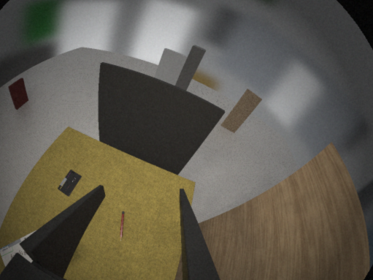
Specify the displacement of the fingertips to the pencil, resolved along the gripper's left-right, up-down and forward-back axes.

11.0 cm to the left / 21.1 cm down / 14.3 cm forward

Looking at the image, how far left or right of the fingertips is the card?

30.2 cm to the left

